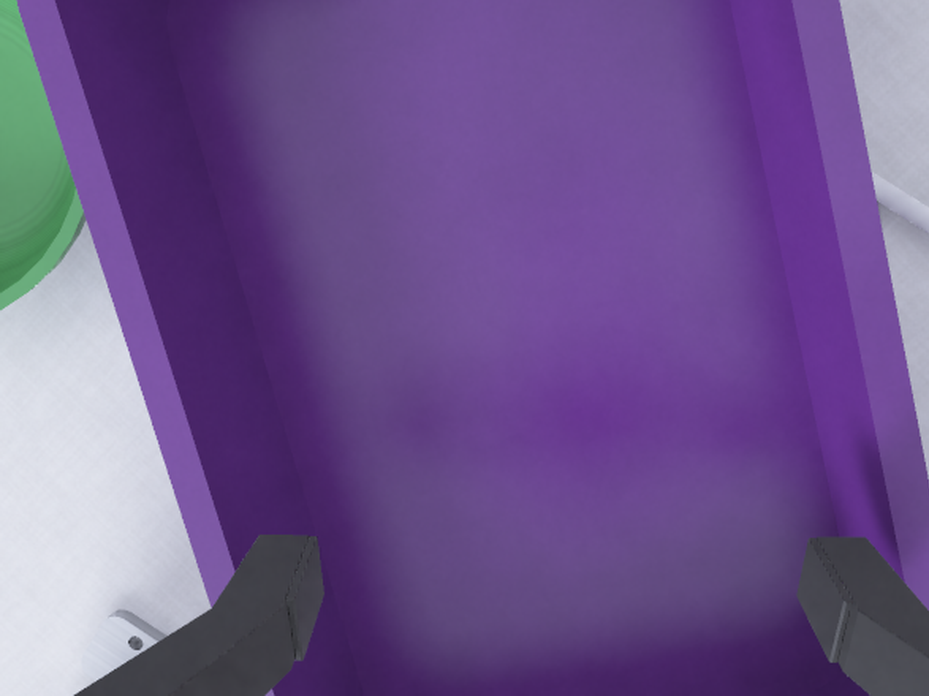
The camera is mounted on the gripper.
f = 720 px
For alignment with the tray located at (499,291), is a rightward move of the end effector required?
No.

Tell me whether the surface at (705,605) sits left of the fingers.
No.

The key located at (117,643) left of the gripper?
Yes.

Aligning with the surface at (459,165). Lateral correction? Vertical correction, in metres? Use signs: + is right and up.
[-0.020, +0.060]

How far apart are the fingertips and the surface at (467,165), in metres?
0.087

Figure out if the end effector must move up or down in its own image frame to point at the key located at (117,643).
down

